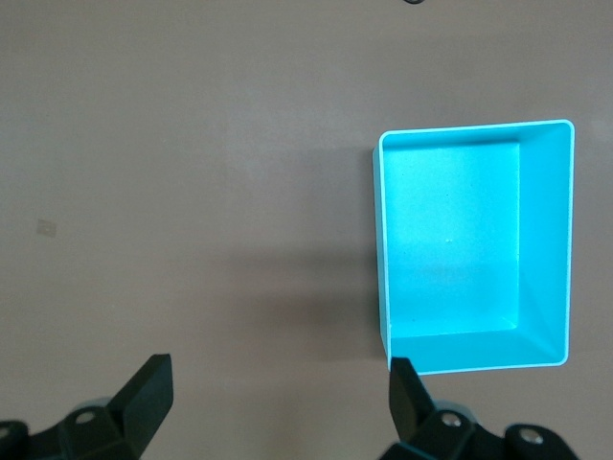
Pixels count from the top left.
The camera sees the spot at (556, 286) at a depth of 19.6 in.
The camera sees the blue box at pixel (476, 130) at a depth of 18.1 in.
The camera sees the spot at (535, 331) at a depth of 21.4 in.
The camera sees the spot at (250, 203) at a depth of 22.1 in.
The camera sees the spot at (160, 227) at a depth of 22.2 in.
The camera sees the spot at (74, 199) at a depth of 22.0 in.
